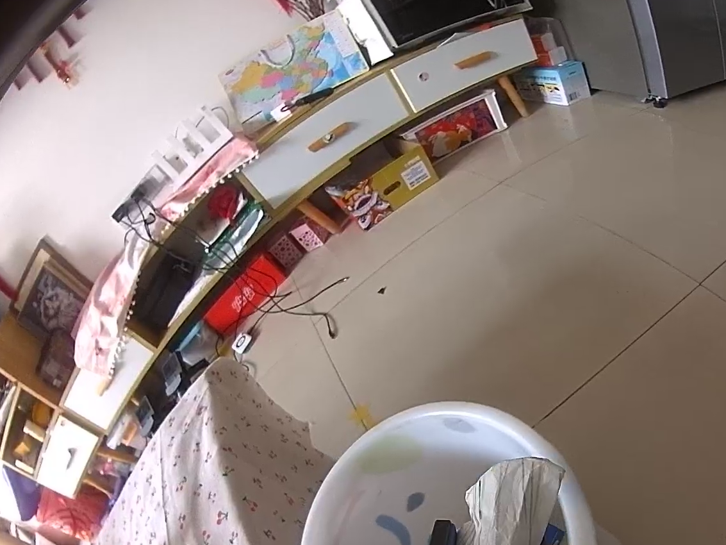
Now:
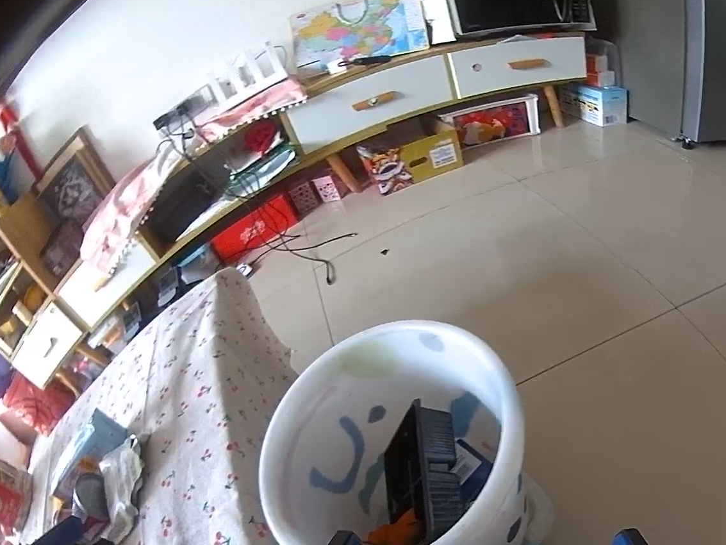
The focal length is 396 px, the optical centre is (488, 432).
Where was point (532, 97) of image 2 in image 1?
[489, 92]
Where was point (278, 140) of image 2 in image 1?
[242, 201]
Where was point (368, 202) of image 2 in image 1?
[352, 241]
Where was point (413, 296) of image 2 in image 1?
[423, 333]
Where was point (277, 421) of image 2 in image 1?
[308, 542]
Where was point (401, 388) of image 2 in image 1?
[435, 469]
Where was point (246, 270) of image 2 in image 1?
[245, 341]
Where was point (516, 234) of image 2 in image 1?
[513, 241]
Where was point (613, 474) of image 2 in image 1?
[676, 484]
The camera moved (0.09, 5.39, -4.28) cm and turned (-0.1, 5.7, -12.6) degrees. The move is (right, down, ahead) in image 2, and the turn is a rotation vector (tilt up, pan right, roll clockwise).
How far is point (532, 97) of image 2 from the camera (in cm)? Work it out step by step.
Match in image 1: (489, 92)
Lens distortion: too large to triangulate
Estimated depth ≈ 94.6 cm
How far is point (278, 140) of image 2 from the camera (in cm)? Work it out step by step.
Match in image 1: (242, 201)
Lens distortion: too large to triangulate
Estimated depth ≈ 76.2 cm
